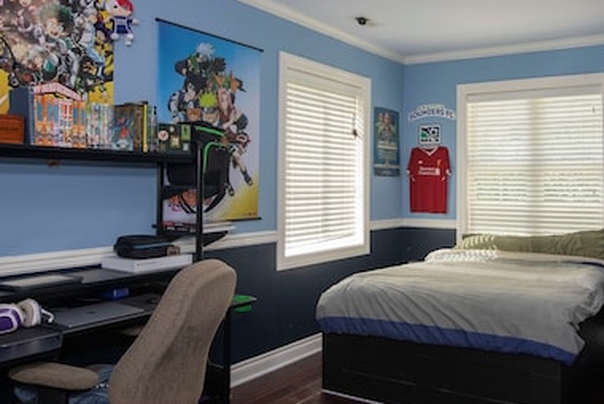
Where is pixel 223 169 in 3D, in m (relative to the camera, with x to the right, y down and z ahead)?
(-0.44, -0.19, 3.49)

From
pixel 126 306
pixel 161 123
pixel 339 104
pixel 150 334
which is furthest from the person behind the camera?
pixel 339 104

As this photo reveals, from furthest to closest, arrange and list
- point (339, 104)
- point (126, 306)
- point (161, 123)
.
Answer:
point (339, 104) > point (161, 123) > point (126, 306)

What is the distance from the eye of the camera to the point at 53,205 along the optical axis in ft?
9.80

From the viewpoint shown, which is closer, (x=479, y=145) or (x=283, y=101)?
(x=283, y=101)

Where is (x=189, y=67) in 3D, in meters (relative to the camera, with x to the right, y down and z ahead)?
(-0.66, -0.81, 3.62)

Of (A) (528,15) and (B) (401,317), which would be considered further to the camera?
(A) (528,15)

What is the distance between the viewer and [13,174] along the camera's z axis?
9.33ft

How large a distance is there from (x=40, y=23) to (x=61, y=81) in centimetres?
28

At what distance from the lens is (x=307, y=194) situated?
4.65m

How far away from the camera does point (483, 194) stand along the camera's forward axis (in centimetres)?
539

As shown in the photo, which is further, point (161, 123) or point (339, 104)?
point (339, 104)

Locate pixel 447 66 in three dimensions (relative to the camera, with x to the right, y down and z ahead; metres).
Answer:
(1.41, -1.32, 5.53)

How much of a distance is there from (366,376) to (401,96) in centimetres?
315

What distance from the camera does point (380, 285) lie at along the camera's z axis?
140 inches

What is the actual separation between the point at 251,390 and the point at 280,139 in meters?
1.71

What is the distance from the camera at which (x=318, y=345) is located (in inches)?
187

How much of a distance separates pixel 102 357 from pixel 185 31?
6.16 ft

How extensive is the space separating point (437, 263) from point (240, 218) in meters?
1.58

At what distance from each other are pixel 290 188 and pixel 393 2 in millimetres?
1550

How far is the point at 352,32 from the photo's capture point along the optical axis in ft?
16.0

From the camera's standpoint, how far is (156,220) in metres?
3.42

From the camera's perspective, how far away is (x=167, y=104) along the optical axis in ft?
11.5
